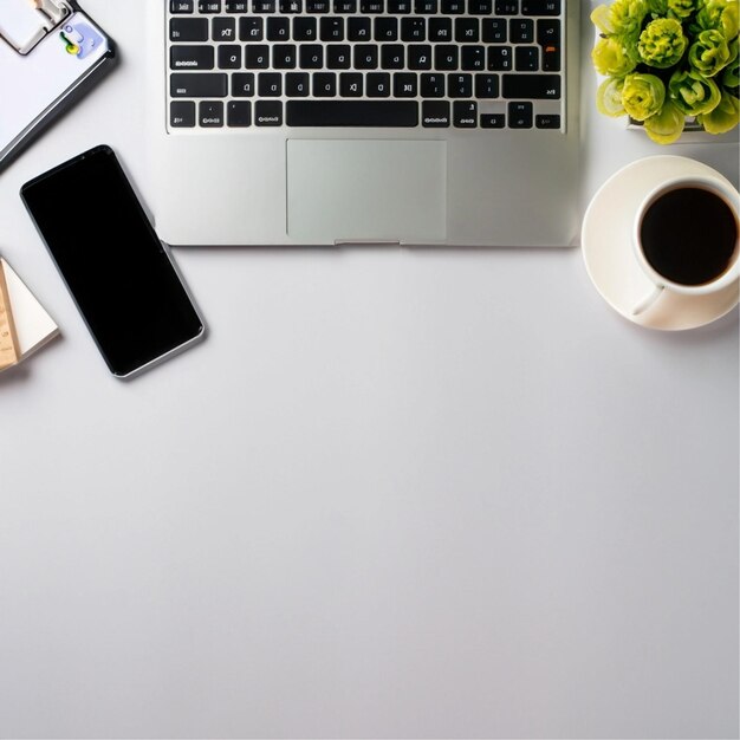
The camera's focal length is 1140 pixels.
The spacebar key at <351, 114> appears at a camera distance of 82.0 cm.
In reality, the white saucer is 12.1 cm wide.
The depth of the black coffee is 78.6 cm.
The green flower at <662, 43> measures 3.4 cm across.
